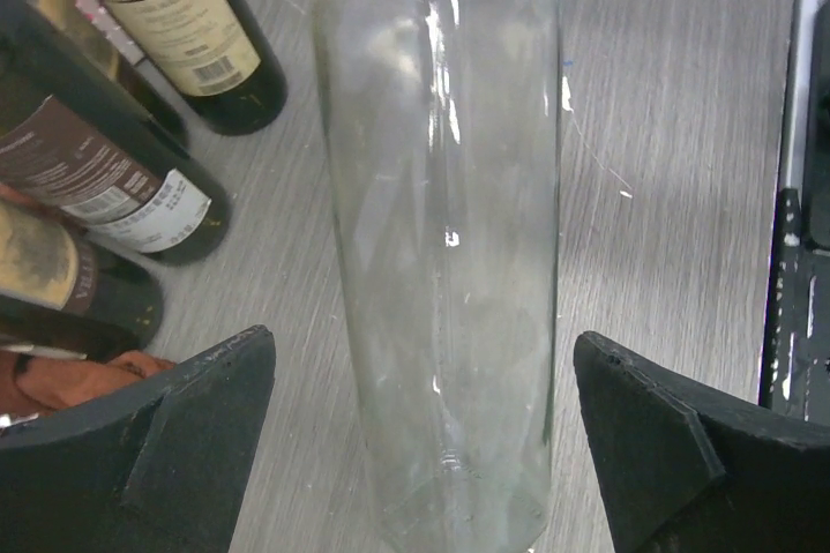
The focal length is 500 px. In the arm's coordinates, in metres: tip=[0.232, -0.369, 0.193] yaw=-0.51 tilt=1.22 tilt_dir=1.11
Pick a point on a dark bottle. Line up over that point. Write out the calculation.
Dark bottle: at (45, 294)
Where the gripper would land: (459, 401)
Error right in the picture: about -0.203 m
Error up in the picture: about 0.043 m
Picture right, in the arm's axes = (cos(yaw), sin(yaw)) = (cos(-0.51), sin(-0.51)) = (0.873, -0.488)
Picture up, in the arm's axes = (-sin(yaw), cos(yaw)) = (0.488, 0.873)
Move = error right * picture right + error up * picture up = -0.203 * (0.873, -0.488) + 0.043 * (0.488, 0.873) = (-0.156, 0.137) m
New position = tip + move = (0.232, -0.369) + (-0.156, 0.137) = (0.076, -0.232) m
Length of the move = sqrt((-0.156)^2 + 0.137^2) = 0.208 m
Lined up before the move (within 0.02 m)? 0.208 >= 0.02, so no
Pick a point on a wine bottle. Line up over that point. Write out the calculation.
Wine bottle: at (45, 126)
Where the gripper would land: (459, 401)
Error right in the picture: about -0.167 m
Error up in the picture: about 0.100 m
Picture right, in the arm's axes = (cos(yaw), sin(yaw)) = (cos(-0.51), sin(-0.51)) = (0.873, -0.488)
Picture up, in the arm's axes = (-sin(yaw), cos(yaw)) = (0.488, 0.873)
Move = error right * picture right + error up * picture up = -0.167 * (0.873, -0.488) + 0.100 * (0.488, 0.873) = (-0.097, 0.169) m
New position = tip + move = (0.232, -0.369) + (-0.097, 0.169) = (0.135, -0.200) m
Length of the move = sqrt((-0.097)^2 + 0.169^2) = 0.195 m
Lined up before the move (within 0.02 m)? 0.195 >= 0.02, so no
